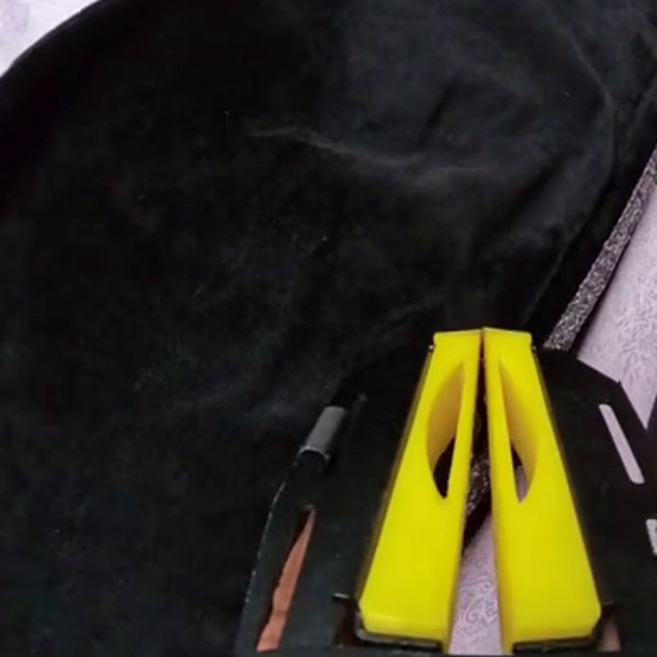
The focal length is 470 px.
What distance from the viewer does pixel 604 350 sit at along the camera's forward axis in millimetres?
218

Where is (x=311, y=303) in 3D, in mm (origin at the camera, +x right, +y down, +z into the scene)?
(-8, -11, 206)

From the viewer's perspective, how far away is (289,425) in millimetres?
197

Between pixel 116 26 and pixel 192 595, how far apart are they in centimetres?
26.9

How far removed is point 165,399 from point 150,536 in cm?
5.7

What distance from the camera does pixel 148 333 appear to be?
0.198 meters

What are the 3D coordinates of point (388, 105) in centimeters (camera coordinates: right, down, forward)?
(2.5, -11.1, 22.1)

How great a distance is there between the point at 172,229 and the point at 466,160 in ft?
0.464

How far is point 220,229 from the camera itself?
205mm

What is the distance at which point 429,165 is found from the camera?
0.715 ft

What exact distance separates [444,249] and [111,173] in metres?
0.156

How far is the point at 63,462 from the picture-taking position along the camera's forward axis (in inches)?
7.33

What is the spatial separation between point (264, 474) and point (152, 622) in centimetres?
8.5

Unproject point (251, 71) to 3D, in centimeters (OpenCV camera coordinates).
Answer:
(-4.3, -12.3, 21.6)

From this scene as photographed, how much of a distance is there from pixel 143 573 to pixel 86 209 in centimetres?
15.5

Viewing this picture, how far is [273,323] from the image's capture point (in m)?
0.203

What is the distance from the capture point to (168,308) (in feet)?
0.655

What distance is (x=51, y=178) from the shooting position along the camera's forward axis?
199 millimetres
